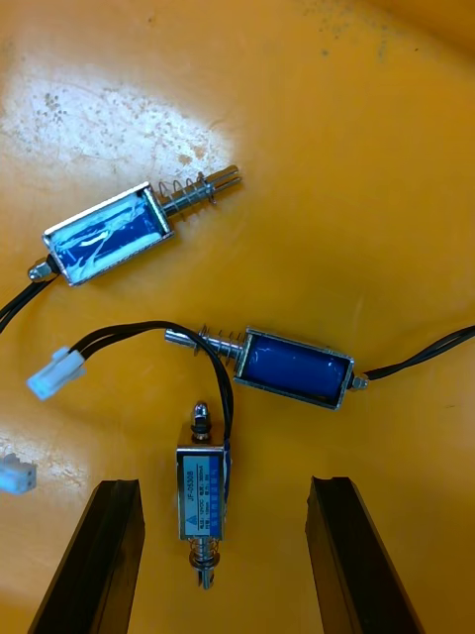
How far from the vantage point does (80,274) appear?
0.101 meters

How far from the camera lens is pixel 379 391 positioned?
0.122m

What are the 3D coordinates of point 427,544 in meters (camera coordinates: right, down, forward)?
(0.068, 0.081, 0.131)

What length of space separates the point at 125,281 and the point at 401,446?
102 mm

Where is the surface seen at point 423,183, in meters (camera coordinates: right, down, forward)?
(0.057, -0.036, 0.112)

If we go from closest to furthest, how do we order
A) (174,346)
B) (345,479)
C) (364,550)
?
(364,550) → (345,479) → (174,346)

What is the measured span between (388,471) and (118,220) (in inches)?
4.50

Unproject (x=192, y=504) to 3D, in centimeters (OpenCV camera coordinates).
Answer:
(-1.0, 5.6, 11.1)

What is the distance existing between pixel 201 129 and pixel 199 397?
79 millimetres

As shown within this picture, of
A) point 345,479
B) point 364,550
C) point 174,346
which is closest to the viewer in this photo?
point 364,550

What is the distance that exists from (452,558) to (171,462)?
102mm

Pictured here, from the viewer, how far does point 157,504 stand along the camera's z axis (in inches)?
5.03

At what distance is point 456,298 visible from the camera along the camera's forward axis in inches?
4.63

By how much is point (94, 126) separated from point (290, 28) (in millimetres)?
60

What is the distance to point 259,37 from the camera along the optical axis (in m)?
0.105

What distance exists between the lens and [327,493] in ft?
0.305

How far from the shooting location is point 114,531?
0.085 metres

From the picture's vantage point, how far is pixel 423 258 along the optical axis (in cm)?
11.5

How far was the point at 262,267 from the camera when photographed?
0.379 feet

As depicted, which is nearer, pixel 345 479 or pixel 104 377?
pixel 345 479

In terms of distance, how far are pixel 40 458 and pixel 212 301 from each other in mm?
76

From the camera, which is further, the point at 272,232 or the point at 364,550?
the point at 272,232

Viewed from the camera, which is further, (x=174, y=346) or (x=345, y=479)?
(x=174, y=346)
